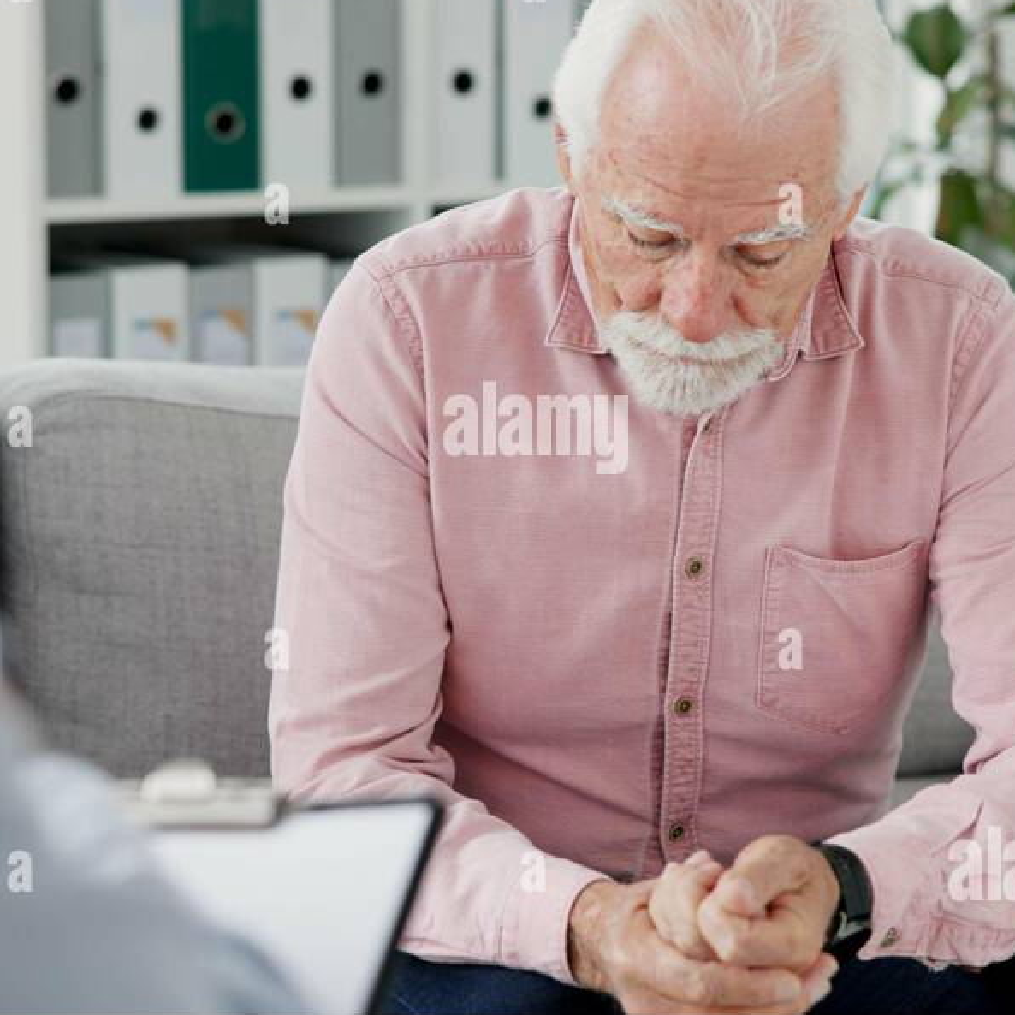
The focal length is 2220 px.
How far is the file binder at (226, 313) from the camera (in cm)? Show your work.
Edge pixels: (223, 262), (225, 365)
Real size ~ 12.2 cm
Size in the image = sqrt((225 - 223)**2 + (365 - 262)**2) = 103 px
Depth = focal length * real size / size in the image = 2220 * 12.2 / 103 = 263.0 cm
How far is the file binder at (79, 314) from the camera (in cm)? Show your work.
Edge pixels: (78, 270), (78, 358)
Real size ~ 10.1 cm
Size in the image = 358 - 270 = 88 px
Depth = focal length * real size / size in the image = 2220 * 10.1 / 88 = 254.8 cm
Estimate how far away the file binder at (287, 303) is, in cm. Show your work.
Edge pixels: (291, 254), (291, 366)
Real size ~ 13.4 cm
Size in the image = 366 - 254 = 112 px
Depth = focal length * real size / size in the image = 2220 * 13.4 / 112 = 265.6 cm
